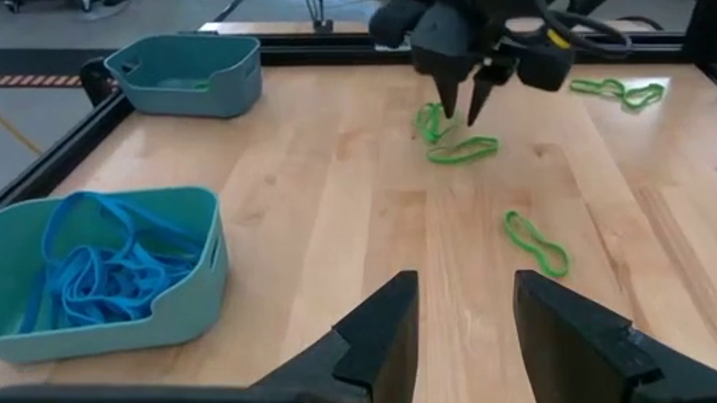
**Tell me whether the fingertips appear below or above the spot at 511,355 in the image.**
The fingertips appear above the spot at 511,355 in the image.

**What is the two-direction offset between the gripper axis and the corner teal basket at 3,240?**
Go 294 millimetres left and 63 millimetres down.

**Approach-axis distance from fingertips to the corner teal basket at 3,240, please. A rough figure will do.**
That'd be 184 millimetres.

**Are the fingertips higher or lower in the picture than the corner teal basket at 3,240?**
In the picture, the fingertips appear lower than the corner teal basket at 3,240.

